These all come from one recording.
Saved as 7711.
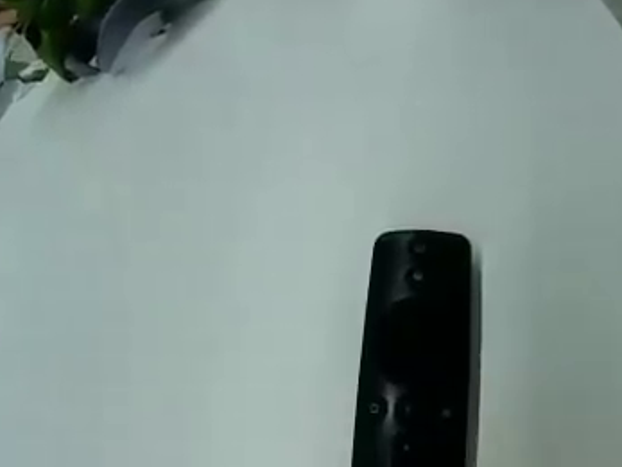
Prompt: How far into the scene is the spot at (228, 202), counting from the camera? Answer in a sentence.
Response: The distance from the camera to the spot at (228, 202) is 0.204 m.

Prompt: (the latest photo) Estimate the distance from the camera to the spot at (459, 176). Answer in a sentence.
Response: From the lens, the spot at (459, 176) is about 0.171 m away.

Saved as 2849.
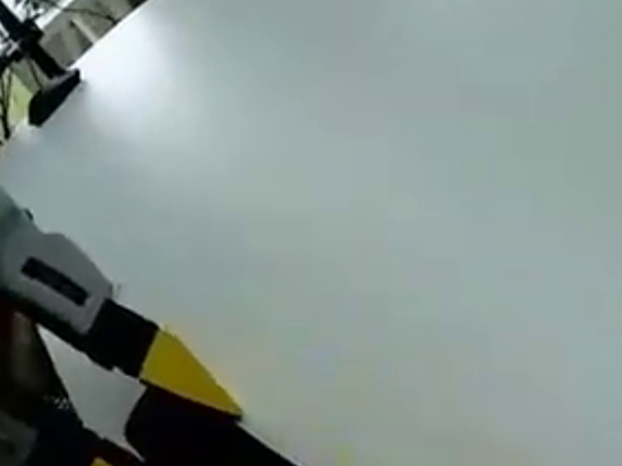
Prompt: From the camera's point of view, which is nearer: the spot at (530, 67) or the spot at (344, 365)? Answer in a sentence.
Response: Between the spot at (530, 67) and the spot at (344, 365), the lens is nearest to the spot at (344, 365).

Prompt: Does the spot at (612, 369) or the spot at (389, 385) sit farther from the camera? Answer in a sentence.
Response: Checking the spot at (612, 369) against the spot at (389, 385), the farther from the camera turns out to be the spot at (389, 385).

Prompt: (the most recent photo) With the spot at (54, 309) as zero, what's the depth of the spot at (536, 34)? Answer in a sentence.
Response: The additional distance from the camera to the spot at (536, 34), beyond the spot at (54, 309), is 0.132 m.

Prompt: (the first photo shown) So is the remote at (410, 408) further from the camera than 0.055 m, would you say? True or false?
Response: true

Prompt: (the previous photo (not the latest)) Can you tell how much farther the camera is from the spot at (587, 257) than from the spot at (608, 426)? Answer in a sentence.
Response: The extra depth of the spot at (587, 257) over the spot at (608, 426) is 0.037 m.

